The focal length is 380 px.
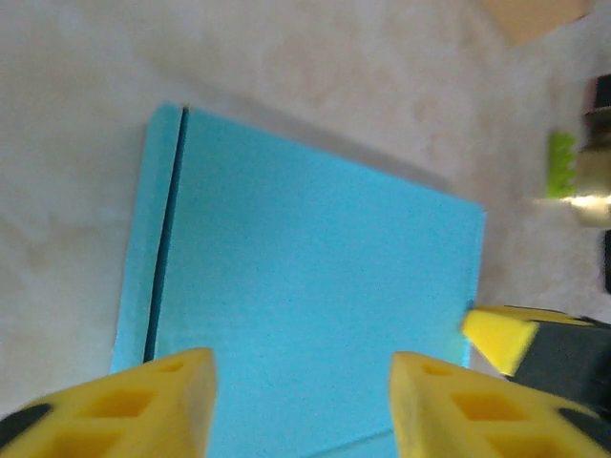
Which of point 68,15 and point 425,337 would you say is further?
point 425,337

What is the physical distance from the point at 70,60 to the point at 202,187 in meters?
0.059

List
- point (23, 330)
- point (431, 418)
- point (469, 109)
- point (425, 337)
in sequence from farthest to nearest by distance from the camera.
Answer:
point (469, 109)
point (425, 337)
point (23, 330)
point (431, 418)

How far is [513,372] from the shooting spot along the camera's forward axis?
0.199 m

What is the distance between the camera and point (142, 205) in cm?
13.1

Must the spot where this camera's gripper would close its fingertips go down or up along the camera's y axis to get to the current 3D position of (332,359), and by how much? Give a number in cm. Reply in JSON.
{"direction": "down", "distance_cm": 2.3}

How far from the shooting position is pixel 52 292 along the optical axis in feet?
0.398

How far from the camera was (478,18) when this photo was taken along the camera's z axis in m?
0.273

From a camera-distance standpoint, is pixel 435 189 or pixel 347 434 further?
pixel 435 189

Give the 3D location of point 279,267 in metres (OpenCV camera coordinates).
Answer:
(-0.008, 0.014, 0.149)

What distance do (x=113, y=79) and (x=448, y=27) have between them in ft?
0.725

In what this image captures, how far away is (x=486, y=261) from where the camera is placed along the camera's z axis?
298mm

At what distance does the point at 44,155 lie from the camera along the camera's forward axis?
11.8 cm

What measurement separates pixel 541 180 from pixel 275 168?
0.323m

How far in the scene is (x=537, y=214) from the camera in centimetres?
35.4

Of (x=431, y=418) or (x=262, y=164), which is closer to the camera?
(x=431, y=418)

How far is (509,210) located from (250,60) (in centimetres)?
26.0

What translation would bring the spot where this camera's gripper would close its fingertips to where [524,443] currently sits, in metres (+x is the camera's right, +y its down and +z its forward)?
(0.035, -0.001, -0.035)

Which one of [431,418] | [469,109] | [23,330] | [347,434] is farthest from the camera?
[469,109]

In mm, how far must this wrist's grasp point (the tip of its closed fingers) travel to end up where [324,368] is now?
77

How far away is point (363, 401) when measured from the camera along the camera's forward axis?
181 mm

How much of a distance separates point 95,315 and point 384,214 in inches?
5.09

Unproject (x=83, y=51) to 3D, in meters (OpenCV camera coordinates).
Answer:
(-0.072, -0.060, 0.123)

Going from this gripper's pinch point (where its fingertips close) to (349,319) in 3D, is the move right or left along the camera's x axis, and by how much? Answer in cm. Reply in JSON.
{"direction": "right", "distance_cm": 2.2}

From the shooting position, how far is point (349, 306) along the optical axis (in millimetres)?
172

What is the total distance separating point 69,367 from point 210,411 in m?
0.066

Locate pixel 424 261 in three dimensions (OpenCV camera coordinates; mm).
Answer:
(68, 16, 204)
